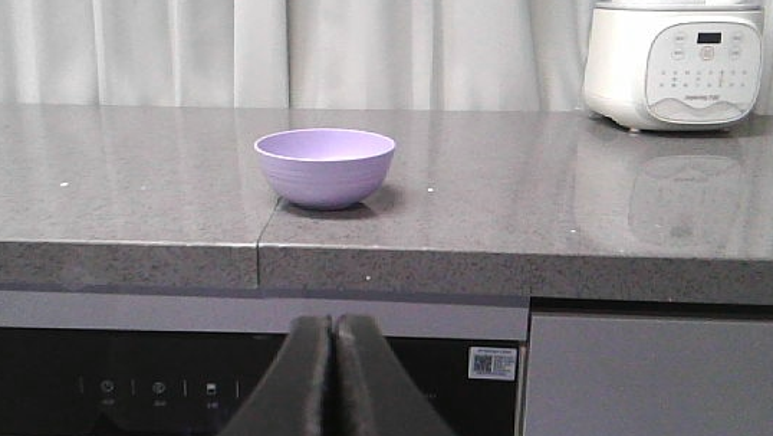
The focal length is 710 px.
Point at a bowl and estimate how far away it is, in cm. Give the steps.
Position in the image: (318, 169)
Endpoints: (262, 169), (387, 169)
Apparent size = 387 - 262 = 125 px
True size ~ 11.4 cm
Distance from the camera = focal length * true size / apparent size = 710 * 11.4 / 125 = 64.8 cm
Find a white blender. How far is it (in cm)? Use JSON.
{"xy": [678, 12], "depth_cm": 92.3}
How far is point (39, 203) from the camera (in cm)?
69.3
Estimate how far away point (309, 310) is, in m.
0.61
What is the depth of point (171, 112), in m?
1.14
